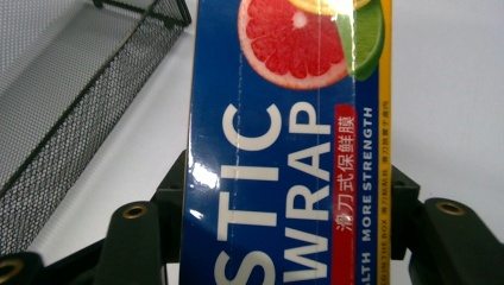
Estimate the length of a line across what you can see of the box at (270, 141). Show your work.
True size: about 5.5 cm
Edge pixels: (189, 141), (389, 142)
Apparent size = sqrt((389 - 189)^2 + (142 - 141)^2) = 200 px
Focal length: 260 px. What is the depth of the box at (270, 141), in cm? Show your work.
Distance from the camera = focal length * true size / apparent size = 260 * 5.5 / 200 = 7.2 cm
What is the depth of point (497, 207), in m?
0.184
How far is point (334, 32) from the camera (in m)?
0.072
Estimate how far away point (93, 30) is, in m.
0.301
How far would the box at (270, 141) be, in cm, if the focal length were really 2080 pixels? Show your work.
Distance from the camera = focal length * true size / apparent size = 2080 * 5.5 / 200 = 57.2 cm
